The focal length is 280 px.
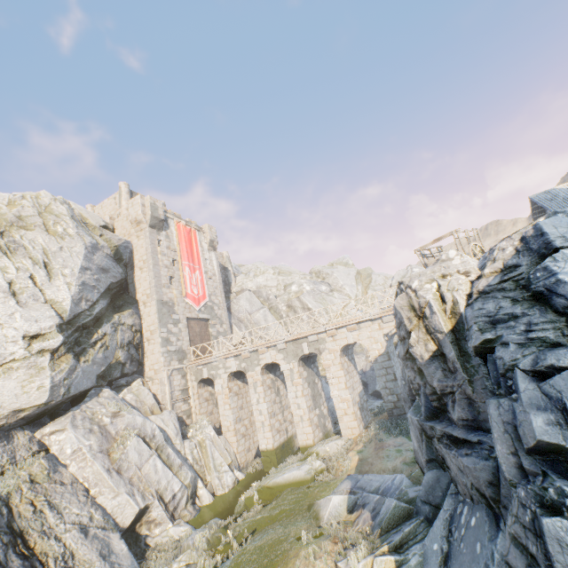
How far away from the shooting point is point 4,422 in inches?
504

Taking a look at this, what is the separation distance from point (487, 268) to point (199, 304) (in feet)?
77.1

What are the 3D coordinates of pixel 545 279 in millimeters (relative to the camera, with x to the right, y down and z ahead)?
(5238, -98, 5691)

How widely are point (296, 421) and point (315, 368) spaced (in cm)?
439

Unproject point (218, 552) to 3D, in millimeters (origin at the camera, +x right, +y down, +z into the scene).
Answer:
(-2460, 10125, 10711)

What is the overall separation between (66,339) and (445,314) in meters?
18.4

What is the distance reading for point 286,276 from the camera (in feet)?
139

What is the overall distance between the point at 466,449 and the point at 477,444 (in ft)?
1.48

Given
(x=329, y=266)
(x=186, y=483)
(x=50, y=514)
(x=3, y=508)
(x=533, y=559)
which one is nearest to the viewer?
(x=533, y=559)

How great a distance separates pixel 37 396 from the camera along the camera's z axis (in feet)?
43.9

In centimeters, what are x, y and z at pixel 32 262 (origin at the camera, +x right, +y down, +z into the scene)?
(-1429, -123, 1612)

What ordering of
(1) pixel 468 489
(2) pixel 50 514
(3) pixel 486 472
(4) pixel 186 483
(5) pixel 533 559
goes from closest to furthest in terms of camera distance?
(5) pixel 533 559, (3) pixel 486 472, (1) pixel 468 489, (2) pixel 50 514, (4) pixel 186 483

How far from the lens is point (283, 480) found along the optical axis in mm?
13602

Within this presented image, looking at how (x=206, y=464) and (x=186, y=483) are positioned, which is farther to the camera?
(x=206, y=464)

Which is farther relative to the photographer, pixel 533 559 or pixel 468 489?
pixel 468 489

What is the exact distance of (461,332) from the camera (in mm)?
7258

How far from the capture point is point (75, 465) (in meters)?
13.4

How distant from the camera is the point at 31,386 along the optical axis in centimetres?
1351

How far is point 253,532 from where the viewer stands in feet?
36.8

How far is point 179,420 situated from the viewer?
21000 millimetres

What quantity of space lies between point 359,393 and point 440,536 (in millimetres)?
12380

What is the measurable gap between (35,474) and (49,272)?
1015 cm
